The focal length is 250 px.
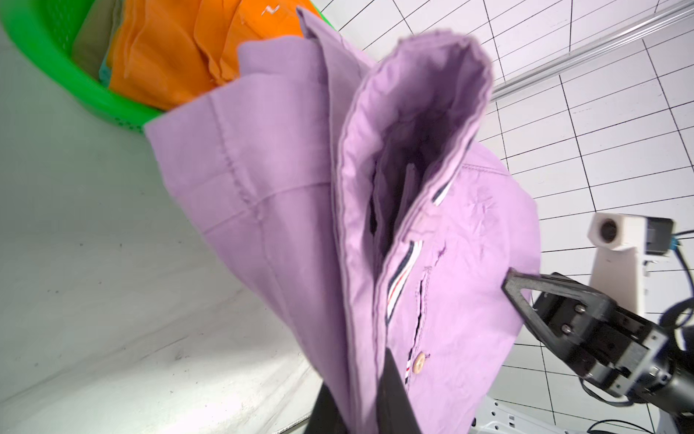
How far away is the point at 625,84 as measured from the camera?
0.612m

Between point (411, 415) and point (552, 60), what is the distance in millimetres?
1000

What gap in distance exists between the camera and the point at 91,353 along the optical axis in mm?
209

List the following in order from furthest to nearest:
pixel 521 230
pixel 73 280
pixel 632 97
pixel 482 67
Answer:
pixel 632 97, pixel 521 230, pixel 73 280, pixel 482 67

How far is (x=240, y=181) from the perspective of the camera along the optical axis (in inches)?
2.41

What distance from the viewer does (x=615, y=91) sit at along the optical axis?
624 mm

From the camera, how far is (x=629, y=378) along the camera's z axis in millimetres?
193

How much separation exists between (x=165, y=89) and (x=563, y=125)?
917 mm

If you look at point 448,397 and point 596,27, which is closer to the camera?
point 448,397

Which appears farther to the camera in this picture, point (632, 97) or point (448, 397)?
point (632, 97)

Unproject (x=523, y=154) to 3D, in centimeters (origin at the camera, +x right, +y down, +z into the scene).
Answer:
(54.2, -17.9, 74.9)

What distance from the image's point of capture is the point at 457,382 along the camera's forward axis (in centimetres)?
21.0

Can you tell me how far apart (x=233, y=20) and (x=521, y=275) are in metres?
0.372

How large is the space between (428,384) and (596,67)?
35.94 inches

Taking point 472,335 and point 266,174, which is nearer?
point 266,174

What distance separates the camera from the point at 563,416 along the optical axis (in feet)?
1.954

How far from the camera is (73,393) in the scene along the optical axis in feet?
0.651

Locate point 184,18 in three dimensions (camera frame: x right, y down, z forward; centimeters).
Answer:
(-14.4, -16.4, 22.0)

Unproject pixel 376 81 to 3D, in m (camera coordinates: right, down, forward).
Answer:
(0.007, -0.029, 0.057)

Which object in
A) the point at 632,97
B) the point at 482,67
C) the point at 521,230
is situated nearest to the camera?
the point at 482,67

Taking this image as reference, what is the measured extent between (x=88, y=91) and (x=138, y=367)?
21.7 centimetres

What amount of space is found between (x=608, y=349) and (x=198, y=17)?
1.474 ft

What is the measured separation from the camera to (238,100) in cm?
6.2
